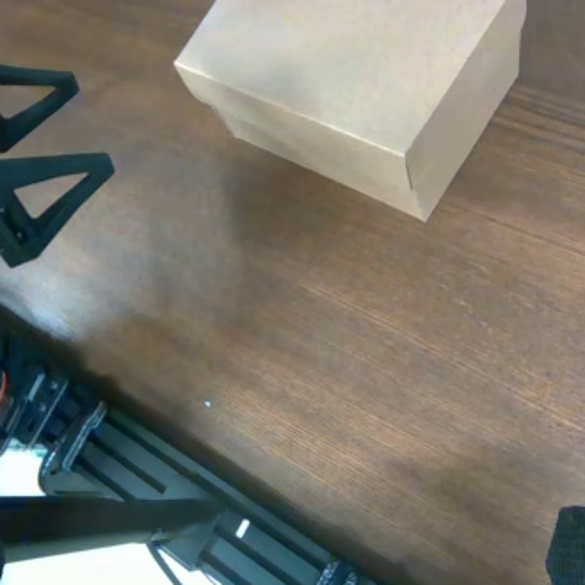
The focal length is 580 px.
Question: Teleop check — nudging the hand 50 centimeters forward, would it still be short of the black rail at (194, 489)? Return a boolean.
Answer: False

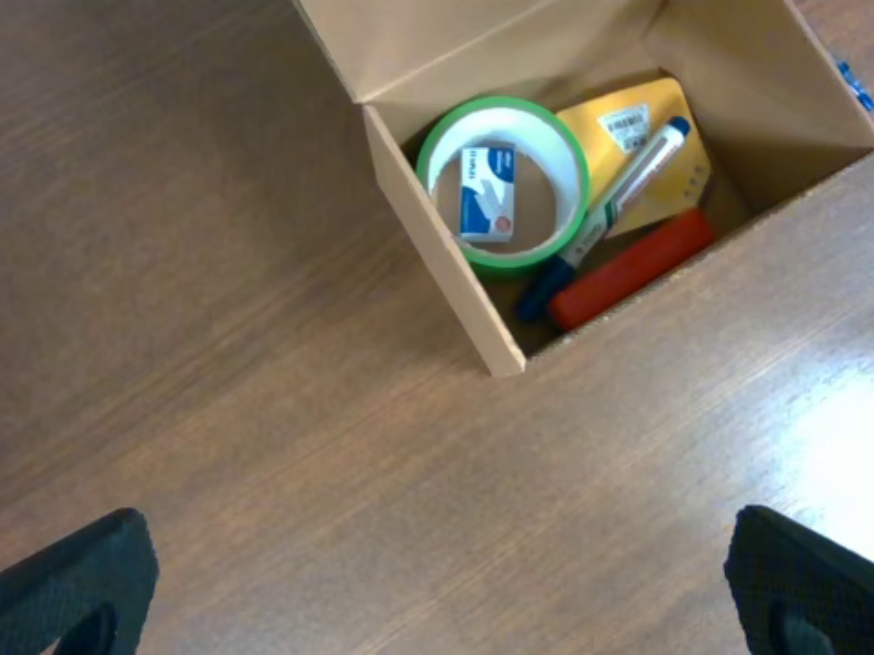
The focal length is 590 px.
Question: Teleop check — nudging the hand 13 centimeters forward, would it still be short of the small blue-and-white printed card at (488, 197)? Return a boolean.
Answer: True

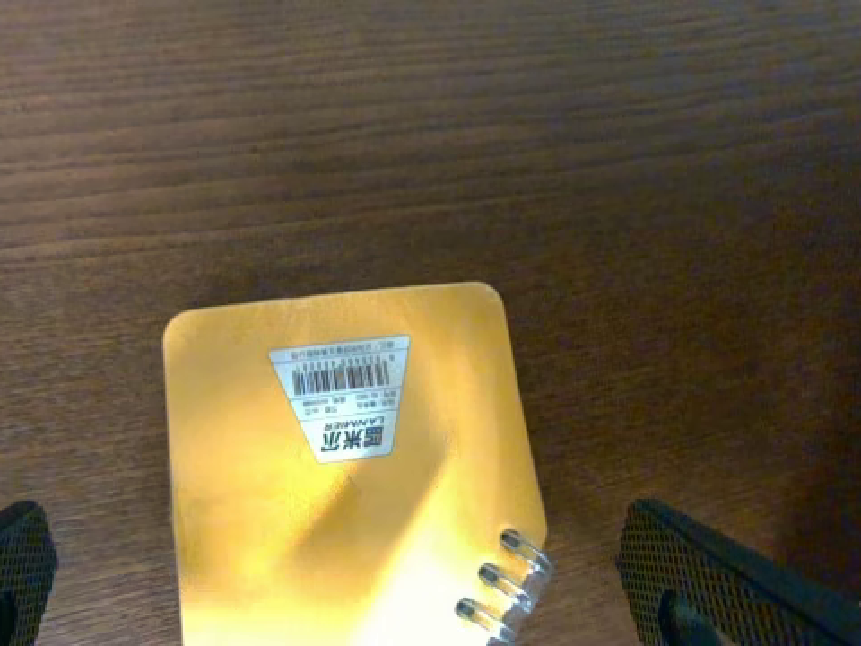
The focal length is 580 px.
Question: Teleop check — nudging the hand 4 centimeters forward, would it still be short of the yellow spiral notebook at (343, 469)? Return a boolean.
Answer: False

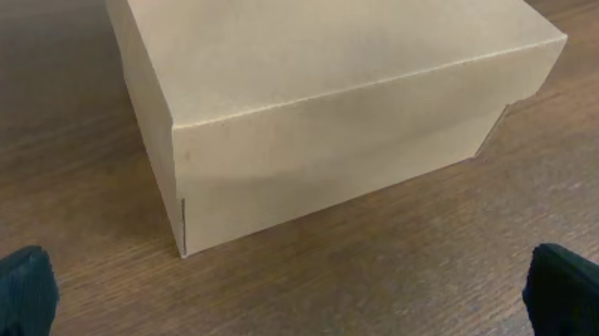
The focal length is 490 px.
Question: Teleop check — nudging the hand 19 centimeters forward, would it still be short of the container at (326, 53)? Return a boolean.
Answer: False

